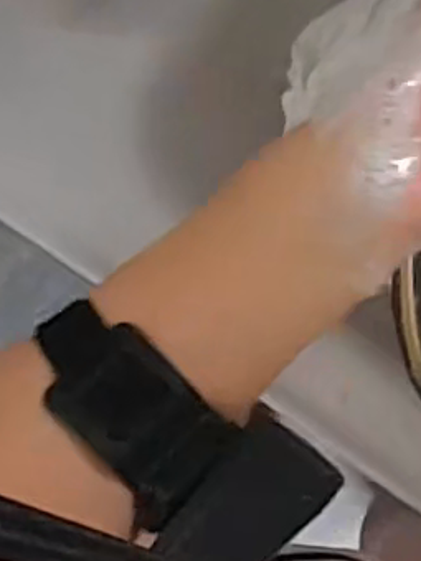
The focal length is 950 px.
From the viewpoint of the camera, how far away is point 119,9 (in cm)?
54.3

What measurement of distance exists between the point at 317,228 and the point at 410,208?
0.036 m

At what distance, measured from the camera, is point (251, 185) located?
0.316 metres

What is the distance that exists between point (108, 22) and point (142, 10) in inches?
0.81

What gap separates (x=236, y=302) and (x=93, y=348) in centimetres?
4.7

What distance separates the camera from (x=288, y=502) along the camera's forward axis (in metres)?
0.297

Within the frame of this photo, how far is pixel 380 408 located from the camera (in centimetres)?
51.3

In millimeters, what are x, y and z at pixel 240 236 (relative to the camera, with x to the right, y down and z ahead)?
(10, -14, 311)

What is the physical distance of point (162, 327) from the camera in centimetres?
29.8

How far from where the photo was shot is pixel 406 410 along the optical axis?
0.515 metres

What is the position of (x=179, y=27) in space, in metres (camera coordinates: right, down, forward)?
(-0.016, -0.142, 0.549)

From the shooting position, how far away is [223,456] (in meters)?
0.296

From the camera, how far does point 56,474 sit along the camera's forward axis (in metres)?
0.320

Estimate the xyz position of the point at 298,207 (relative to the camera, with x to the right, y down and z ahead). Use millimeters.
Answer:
(29, -24, 313)

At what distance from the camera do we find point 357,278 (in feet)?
1.045

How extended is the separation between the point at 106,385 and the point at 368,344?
248 millimetres
